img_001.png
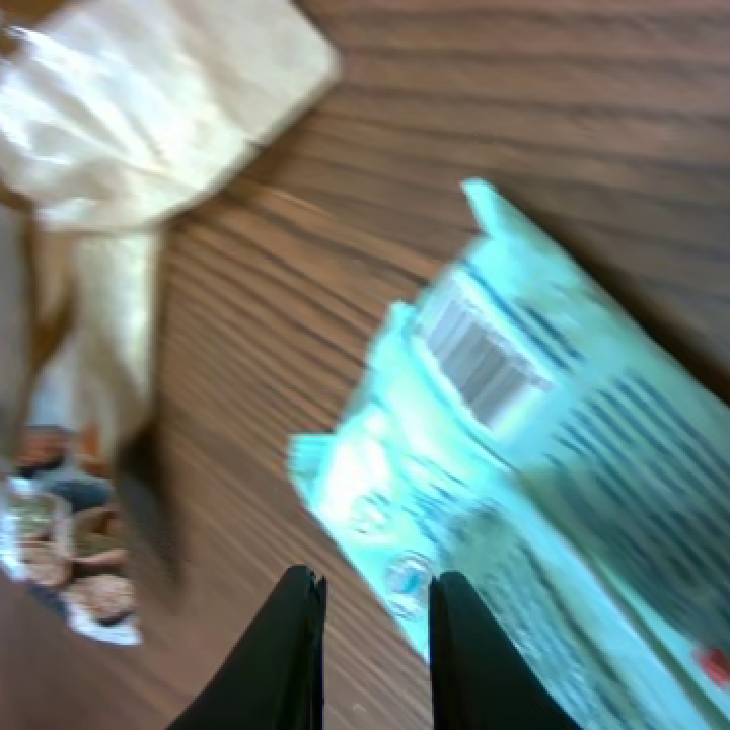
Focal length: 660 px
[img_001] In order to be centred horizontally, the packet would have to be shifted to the left.
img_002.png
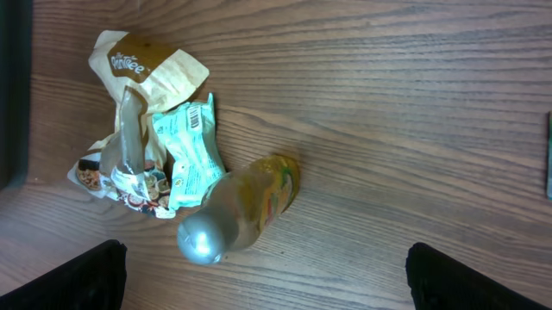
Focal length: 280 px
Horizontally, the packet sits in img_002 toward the left.
